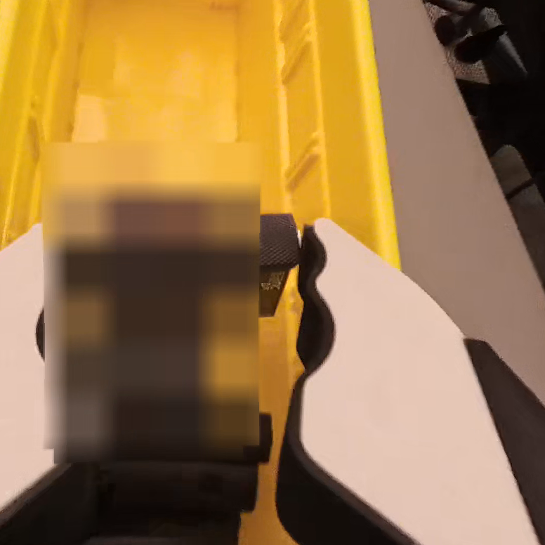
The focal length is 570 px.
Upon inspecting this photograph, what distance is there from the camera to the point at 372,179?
158 millimetres

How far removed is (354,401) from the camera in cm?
8.3

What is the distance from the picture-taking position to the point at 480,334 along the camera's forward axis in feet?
0.904

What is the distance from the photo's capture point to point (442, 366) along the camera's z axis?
0.091m
